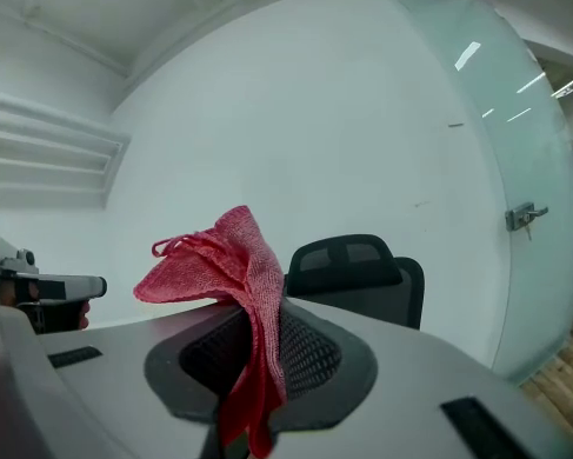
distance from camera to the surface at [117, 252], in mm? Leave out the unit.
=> 1080
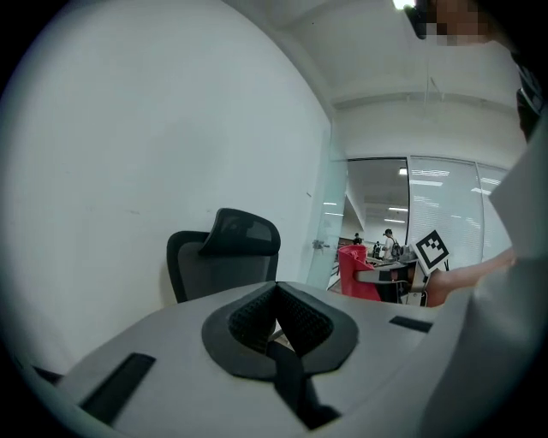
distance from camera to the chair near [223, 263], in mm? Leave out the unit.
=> 471
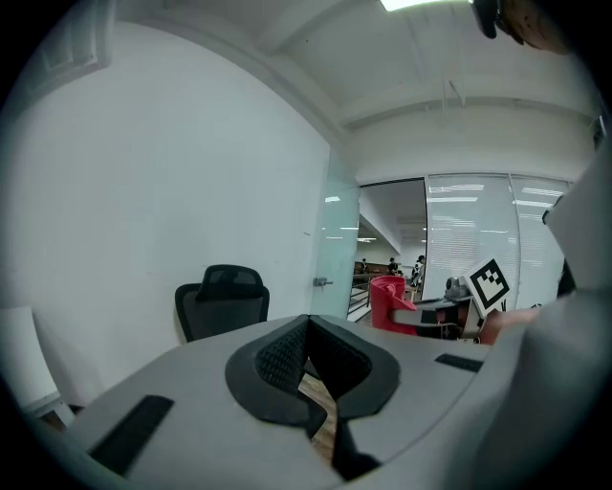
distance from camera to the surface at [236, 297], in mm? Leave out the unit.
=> 707
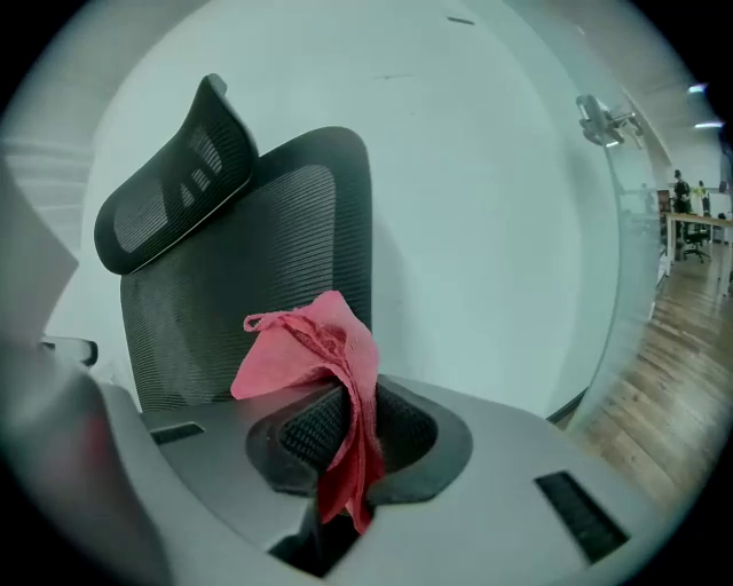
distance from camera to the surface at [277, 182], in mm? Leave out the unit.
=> 161
